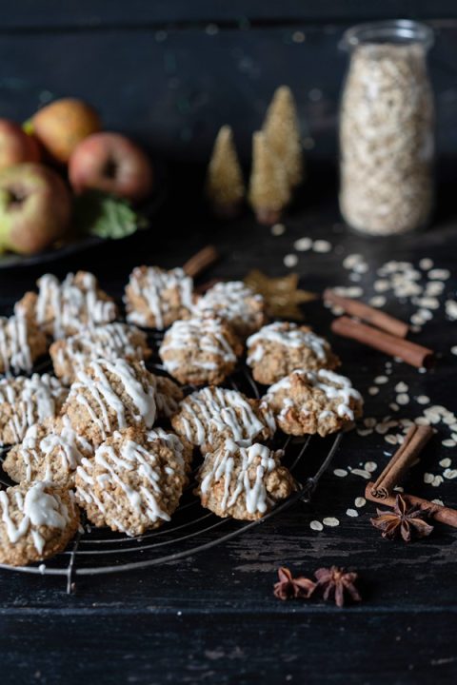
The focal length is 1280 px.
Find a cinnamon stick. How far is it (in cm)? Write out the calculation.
Position in the image: (384, 342)
Opposite edges: (332, 322), (432, 362)
Apparent size = √((432 - 332)² + (362 - 322)²) = 108 px
Actual size ≈ 7.0 cm
Distance = focal length · actual size / apparent size = 1280 · 7.0 / 108 = 83.0 cm
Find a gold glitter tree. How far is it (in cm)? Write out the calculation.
Position in the image: (285, 133)
Opposite edges: (277, 88), (294, 186)
Apparent size = √((294 - 277)² + (186 - 88)²) = 99 px
Actual size ≈ 7.7 cm
Distance = focal length · actual size / apparent size = 1280 · 7.7 / 99 = 99.6 cm
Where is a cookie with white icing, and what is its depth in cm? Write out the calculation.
Position in the image: (130, 482)
Opposite edges: (83, 507), (181, 458)
Apparent size = √((181 - 83)² + (507 - 458)²) = 110 px
Actual size ≈ 6.0 cm
Distance = focal length · actual size / apparent size = 1280 · 6.0 / 110 = 69.8 cm
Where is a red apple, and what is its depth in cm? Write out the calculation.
Position in the image: (110, 166)
Opposite edges: (71, 156), (152, 178)
Apparent size = √((152 - 71)² + (178 - 156)²) = 84 px
Actual size ≈ 6.2 cm
Distance = focal length · actual size / apparent size = 1280 · 6.2 / 84 = 94.5 cm
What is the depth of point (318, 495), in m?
0.73
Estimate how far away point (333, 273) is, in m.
0.92
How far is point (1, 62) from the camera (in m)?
1.03
